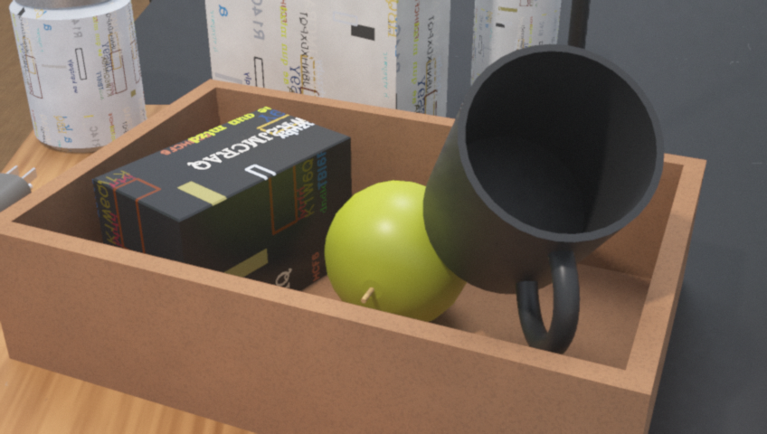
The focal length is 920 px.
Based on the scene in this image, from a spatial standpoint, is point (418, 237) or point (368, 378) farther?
point (418, 237)

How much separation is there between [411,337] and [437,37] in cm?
33.2

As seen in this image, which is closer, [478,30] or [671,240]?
[671,240]

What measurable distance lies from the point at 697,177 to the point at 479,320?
0.132 metres

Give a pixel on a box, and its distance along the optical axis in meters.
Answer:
[234,199], 0.437 meters

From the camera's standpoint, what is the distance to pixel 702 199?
601 millimetres

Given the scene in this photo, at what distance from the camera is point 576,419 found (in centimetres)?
33.8

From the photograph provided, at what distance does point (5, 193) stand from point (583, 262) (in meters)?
0.346

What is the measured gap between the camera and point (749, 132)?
693mm

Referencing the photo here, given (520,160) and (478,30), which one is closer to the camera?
(520,160)

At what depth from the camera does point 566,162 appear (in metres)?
0.442

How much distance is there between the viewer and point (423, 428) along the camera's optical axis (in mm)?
369

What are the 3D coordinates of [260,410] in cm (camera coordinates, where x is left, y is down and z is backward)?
(5.3, 8.5, -40.2)

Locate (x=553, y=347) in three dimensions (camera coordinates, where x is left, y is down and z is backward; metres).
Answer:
(-0.066, 0.051, -0.359)

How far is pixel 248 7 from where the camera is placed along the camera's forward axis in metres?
0.656

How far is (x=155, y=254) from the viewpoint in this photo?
438 mm

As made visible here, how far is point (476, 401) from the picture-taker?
13.88 inches

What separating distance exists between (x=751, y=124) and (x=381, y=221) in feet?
1.310
